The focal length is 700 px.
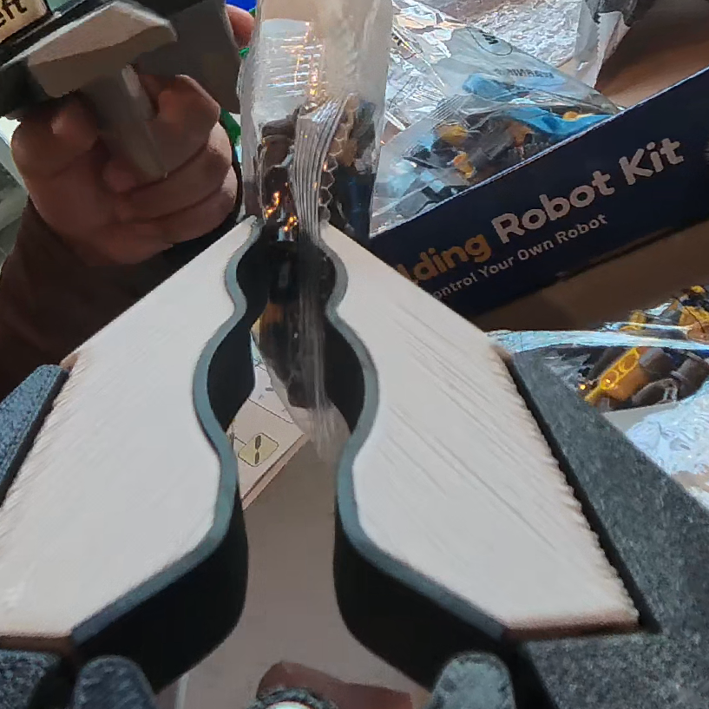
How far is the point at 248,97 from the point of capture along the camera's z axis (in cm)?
13.2

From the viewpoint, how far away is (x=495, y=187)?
0.277 m

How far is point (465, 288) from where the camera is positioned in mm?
308

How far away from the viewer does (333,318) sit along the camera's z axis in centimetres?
10.5

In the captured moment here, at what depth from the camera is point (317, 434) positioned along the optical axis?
14.6cm

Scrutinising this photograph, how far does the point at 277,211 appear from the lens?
0.127 m

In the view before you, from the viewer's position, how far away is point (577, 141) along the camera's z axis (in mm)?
266
